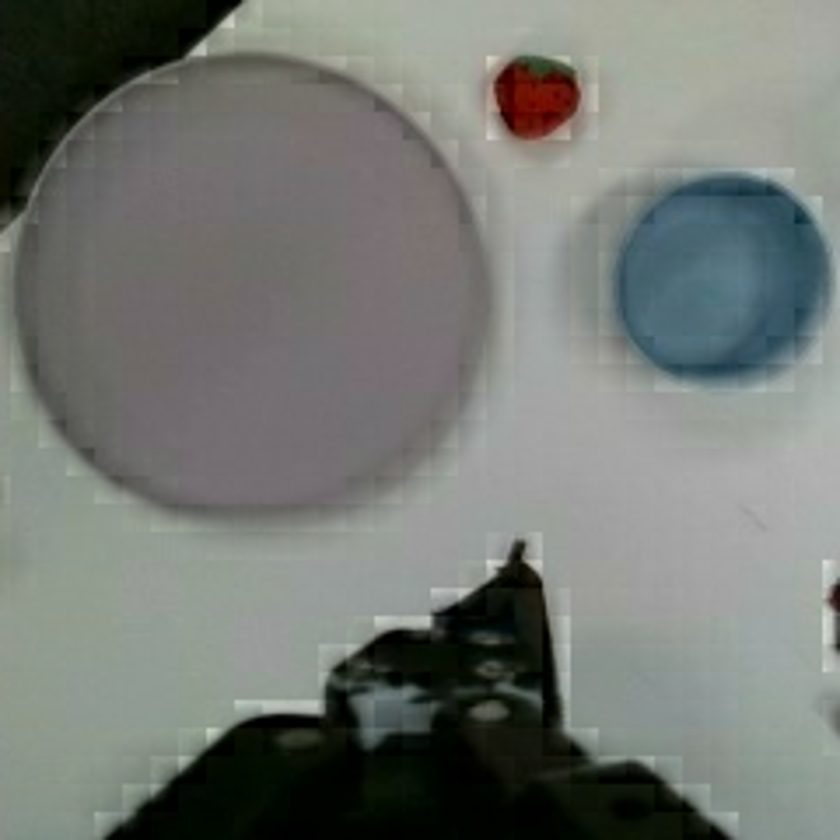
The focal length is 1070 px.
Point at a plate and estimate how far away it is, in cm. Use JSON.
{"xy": [253, 278], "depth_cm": 57.6}
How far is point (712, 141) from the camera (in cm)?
59.7
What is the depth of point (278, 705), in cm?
58.5
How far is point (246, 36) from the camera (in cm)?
58.3
